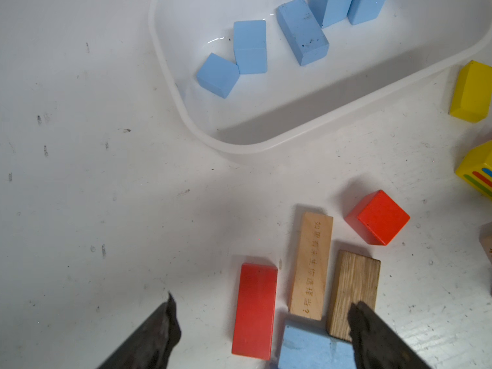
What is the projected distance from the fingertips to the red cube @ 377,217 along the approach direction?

7.5 centimetres.

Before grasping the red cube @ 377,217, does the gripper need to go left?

Nope.

